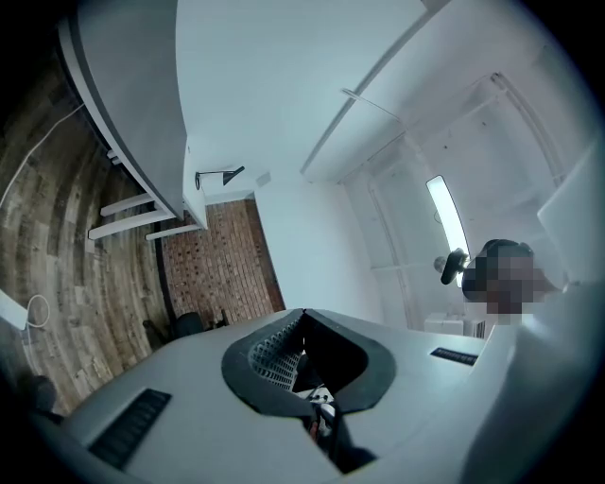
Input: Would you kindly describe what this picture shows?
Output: This is a tilted, wide-angle view of a room with pale walls and brown flooring, with a light-coloured device with a dark-rimmed opening in the foreground and a person with a blurred face at the right.
Input: Does the gap between the lens and the point seen at (230, 177) exceed 0.9 meters?
Output: yes
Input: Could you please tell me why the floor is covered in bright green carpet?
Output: The floor isn't covered in green carpet; it has a brown, wood-look surface.
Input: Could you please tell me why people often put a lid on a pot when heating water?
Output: A lid keeps the heat in, so the water boils sooner.
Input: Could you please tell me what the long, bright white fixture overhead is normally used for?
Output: Lighting the room
